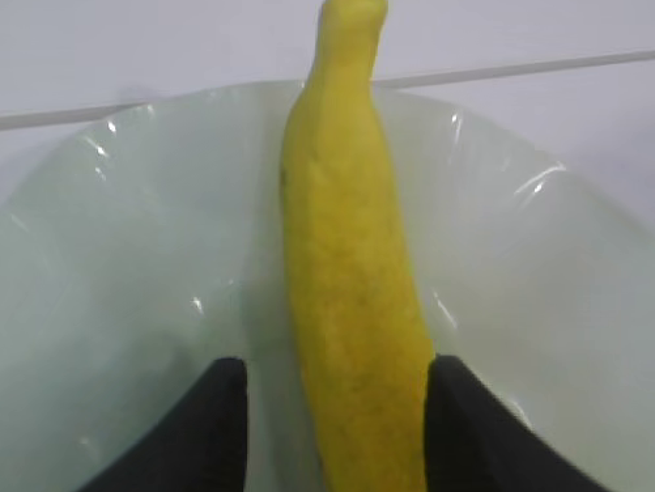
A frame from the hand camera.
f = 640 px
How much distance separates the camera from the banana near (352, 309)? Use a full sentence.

Judging by eye, the banana near (352, 309) is 7.1 inches from the camera.

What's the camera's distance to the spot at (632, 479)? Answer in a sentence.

The distance from the camera to the spot at (632, 479) comes out to 7.4 inches.

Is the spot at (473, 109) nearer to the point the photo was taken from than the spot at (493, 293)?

no

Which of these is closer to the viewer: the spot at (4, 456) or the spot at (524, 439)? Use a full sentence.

Between the spot at (4, 456) and the spot at (524, 439), the one more in the foreground is the spot at (524, 439).

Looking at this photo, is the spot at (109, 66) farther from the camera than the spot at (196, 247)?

yes

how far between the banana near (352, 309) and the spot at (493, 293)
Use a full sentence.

Between the banana near (352, 309) and the spot at (493, 293), the distance is 2.2 inches.

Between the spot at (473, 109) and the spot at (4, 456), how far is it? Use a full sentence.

The estimated distance from the spot at (473, 109) to the spot at (4, 456) is 8.7 inches.

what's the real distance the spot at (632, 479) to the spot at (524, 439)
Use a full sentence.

The distance separating the spot at (632, 479) and the spot at (524, 439) is roughly 4.8 inches.

